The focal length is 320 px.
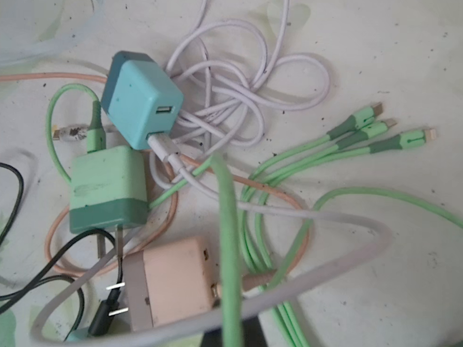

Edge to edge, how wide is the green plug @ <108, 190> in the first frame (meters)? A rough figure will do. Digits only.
0.05
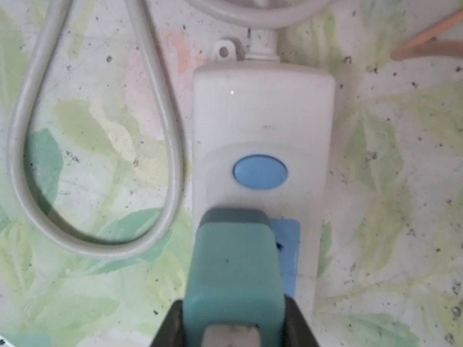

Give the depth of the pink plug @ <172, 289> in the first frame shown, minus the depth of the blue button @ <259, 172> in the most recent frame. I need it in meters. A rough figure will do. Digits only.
0.05
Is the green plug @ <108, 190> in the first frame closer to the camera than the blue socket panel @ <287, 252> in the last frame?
Nope
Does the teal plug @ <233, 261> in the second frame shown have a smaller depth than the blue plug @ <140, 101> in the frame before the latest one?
Yep
